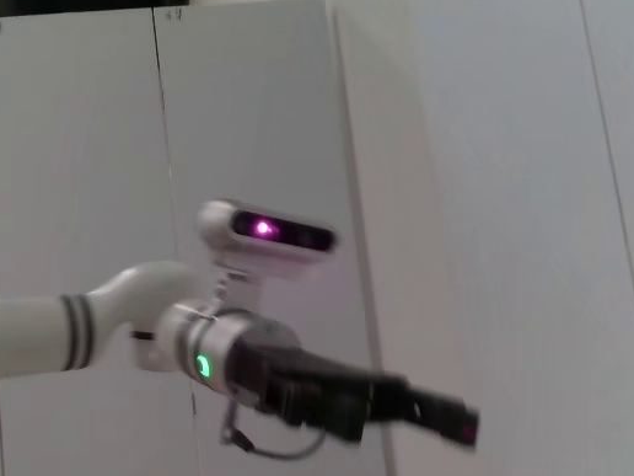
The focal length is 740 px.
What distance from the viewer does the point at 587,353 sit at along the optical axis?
72.6 centimetres

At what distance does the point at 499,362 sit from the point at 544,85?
32.6 centimetres

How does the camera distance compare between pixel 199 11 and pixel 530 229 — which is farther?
pixel 199 11

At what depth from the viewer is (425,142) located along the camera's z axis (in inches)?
40.08

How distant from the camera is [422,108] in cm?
102.2

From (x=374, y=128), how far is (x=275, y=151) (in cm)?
20.7

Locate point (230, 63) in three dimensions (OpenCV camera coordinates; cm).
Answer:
(-15.6, -31.4, 133.6)

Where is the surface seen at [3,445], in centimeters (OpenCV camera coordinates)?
(-48.9, 32.3, 115.6)

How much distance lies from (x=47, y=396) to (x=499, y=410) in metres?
0.703

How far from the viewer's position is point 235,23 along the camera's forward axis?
4.427ft

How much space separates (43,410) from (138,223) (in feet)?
1.098

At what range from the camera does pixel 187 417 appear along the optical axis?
1196 millimetres

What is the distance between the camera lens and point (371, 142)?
121.0cm

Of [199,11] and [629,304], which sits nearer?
[629,304]

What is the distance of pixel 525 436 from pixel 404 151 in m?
0.437

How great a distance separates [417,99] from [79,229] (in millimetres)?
604

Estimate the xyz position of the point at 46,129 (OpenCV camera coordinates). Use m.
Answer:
(-0.464, -0.185, 1.267)

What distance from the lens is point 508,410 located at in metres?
0.874

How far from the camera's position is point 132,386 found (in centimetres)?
119.4

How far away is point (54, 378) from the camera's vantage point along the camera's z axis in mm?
1182
